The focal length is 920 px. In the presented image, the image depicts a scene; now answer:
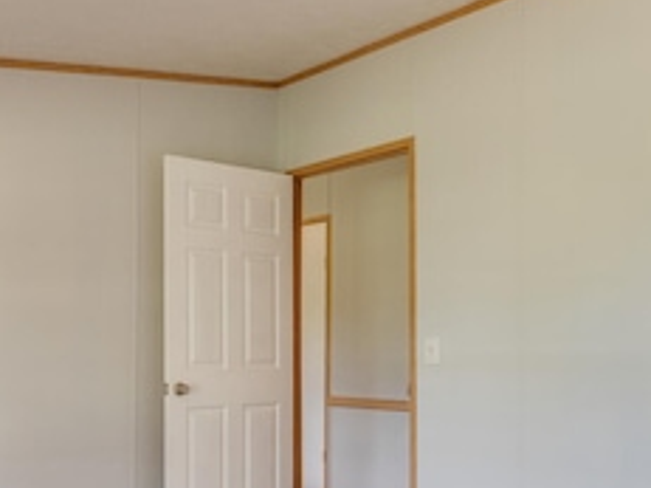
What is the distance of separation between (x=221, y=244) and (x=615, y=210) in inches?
75.0

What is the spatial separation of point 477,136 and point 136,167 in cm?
163

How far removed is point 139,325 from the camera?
14.5 ft

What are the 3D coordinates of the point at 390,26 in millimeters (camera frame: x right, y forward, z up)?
(256, 4134, 909)

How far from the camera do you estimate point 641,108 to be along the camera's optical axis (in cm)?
340

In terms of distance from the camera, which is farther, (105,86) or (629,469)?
(105,86)

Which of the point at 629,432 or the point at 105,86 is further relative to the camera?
the point at 105,86

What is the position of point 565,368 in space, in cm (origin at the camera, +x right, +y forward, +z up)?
(87, 352, -47)

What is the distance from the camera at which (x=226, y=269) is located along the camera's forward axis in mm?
4562

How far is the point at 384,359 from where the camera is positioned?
600cm

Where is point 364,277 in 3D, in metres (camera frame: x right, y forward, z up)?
(0.24, 6.23, -0.24)

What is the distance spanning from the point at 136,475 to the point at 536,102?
244cm

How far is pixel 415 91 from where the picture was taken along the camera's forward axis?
421cm

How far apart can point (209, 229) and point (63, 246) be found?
2.37 feet

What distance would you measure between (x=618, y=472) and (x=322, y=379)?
3288mm

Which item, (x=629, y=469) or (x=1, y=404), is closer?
(x=629, y=469)

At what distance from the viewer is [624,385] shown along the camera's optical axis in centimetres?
333

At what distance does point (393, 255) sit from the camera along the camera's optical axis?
6015 mm

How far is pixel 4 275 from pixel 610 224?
2.52 metres

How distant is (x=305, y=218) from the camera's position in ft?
21.8

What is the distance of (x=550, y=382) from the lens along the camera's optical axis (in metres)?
3.56
